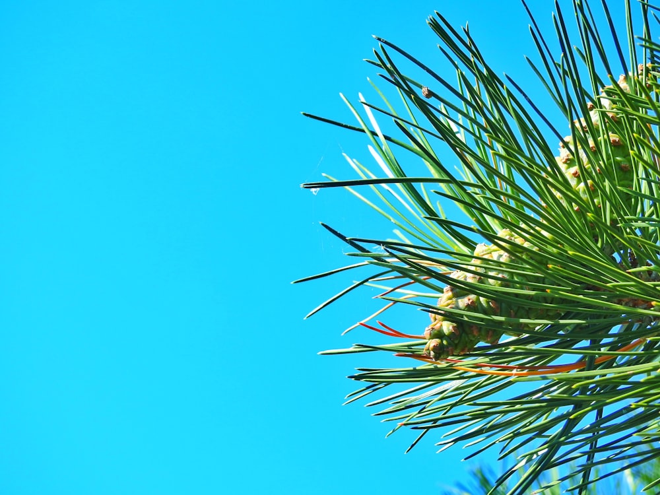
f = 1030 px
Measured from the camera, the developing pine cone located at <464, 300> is 38.5cm away.
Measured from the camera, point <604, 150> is 37.5cm away.
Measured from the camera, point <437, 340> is 38.4cm away.
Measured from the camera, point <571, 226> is 36.7cm away.
